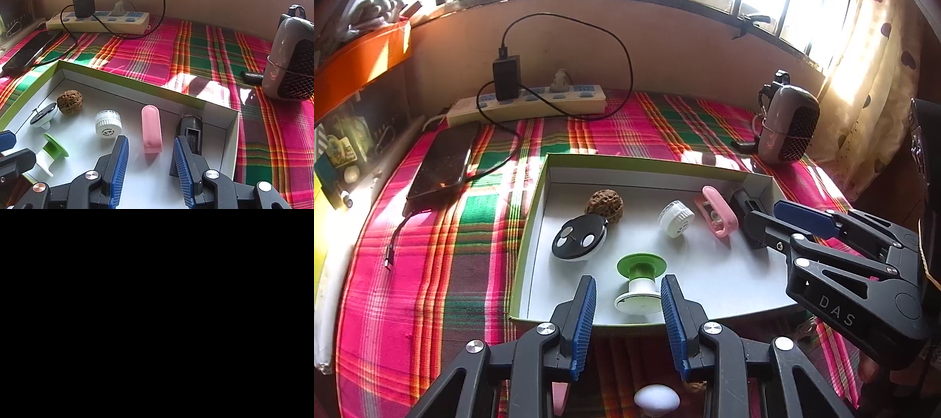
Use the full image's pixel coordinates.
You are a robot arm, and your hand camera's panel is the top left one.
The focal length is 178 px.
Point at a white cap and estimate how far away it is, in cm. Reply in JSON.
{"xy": [108, 124], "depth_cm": 16.5}
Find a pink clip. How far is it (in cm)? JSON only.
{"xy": [151, 132], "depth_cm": 16.4}
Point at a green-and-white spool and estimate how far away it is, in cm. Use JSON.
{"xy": [51, 157], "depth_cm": 14.6}
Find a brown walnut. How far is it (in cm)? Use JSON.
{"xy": [70, 102], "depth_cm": 18.8}
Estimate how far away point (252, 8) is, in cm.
35.2
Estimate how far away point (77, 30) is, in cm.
36.6
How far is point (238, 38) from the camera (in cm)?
37.3
